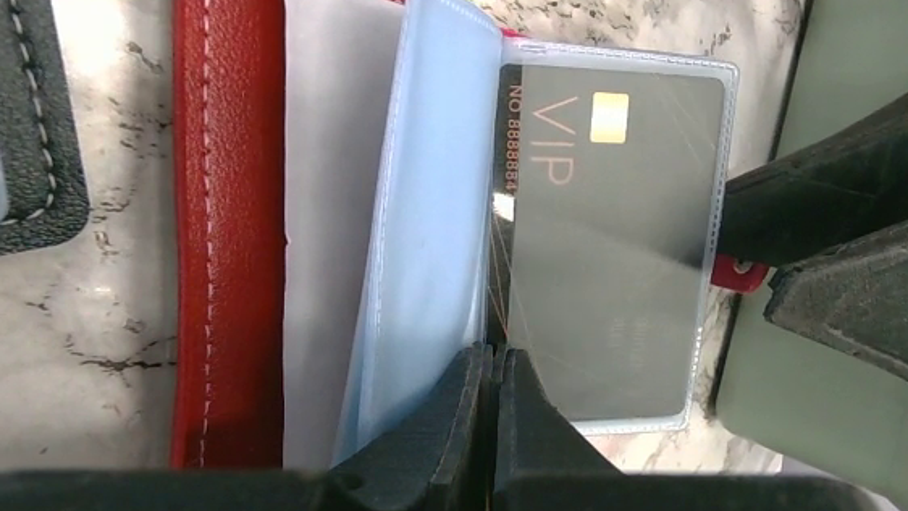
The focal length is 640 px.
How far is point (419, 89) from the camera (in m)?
0.096
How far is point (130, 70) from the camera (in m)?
0.082
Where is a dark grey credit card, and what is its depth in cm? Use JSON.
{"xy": [605, 152], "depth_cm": 14.4}
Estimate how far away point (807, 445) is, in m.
0.308
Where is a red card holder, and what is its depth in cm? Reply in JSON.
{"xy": [228, 34], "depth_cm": 8.7}
